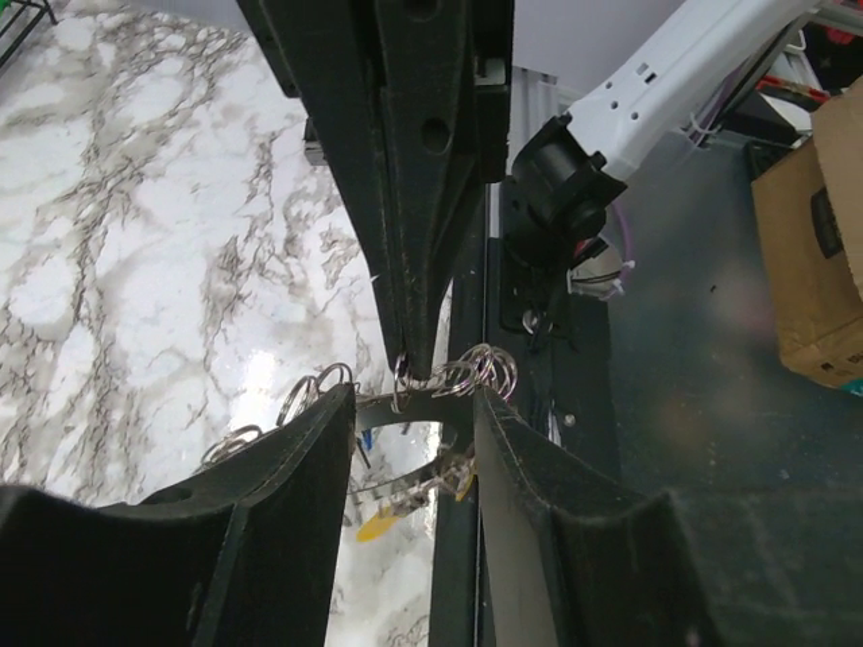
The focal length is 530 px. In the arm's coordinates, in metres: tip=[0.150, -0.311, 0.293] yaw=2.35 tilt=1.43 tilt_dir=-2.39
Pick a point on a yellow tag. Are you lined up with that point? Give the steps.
Yellow tag: pixel (372, 529)
Where the gripper would land if lowered straight down: (348, 552)
Error right in the image ~ 0.015 m
Error up in the image ~ 0.016 m
Image right, in the arm's axes = (cos(yaw), sin(yaw)) = (cos(2.35), sin(2.35)) = (-0.703, 0.711)
Image up, in the arm's axes = (-sin(yaw), cos(yaw)) = (-0.711, -0.703)
Move = error right * image right + error up * image up = 0.015 * (-0.703, 0.711) + 0.016 * (-0.711, -0.703) = (-0.022, -0.001) m
New position = tip + move = (0.150, -0.311) + (-0.022, -0.001) = (0.128, -0.312) m
Distance to move = sqrt((-0.022)**2 + (-0.001)**2) = 0.022 m
Lined up (within 0.02 m)? 0.022 >= 0.02, so no
